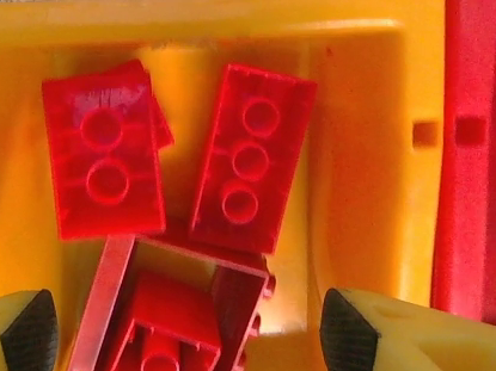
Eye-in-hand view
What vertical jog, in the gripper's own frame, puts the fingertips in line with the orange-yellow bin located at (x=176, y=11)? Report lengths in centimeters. 5 cm up
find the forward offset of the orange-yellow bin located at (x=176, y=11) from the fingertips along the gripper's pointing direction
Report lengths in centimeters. 4 cm
